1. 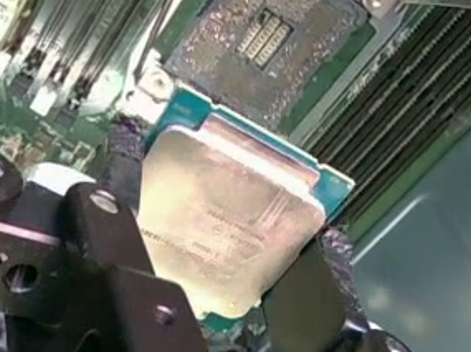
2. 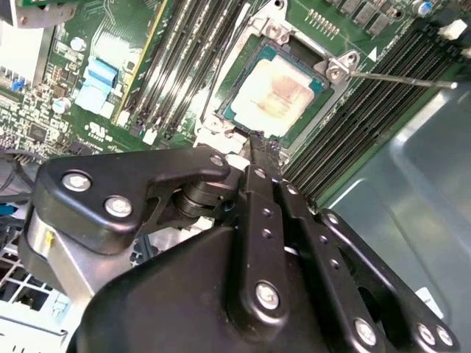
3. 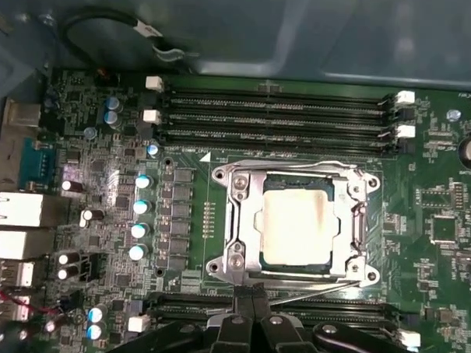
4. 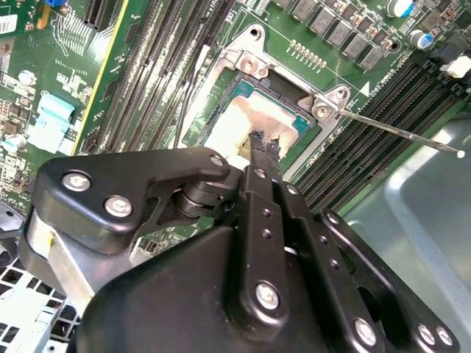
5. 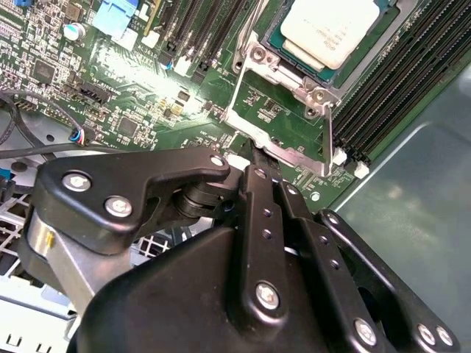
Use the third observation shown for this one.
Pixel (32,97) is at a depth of 0.181m.
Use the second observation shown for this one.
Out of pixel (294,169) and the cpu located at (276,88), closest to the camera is the cpu located at (276,88).
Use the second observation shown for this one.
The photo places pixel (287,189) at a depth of 0.128m.
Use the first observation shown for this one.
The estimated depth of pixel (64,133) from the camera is 0.268m.
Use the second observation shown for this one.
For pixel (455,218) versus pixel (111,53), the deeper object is pixel (111,53).
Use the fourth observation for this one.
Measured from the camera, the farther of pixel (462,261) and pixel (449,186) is pixel (449,186).
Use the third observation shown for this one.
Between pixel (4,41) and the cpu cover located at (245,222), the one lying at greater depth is the cpu cover located at (245,222).
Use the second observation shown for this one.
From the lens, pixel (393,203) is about 0.184m away.
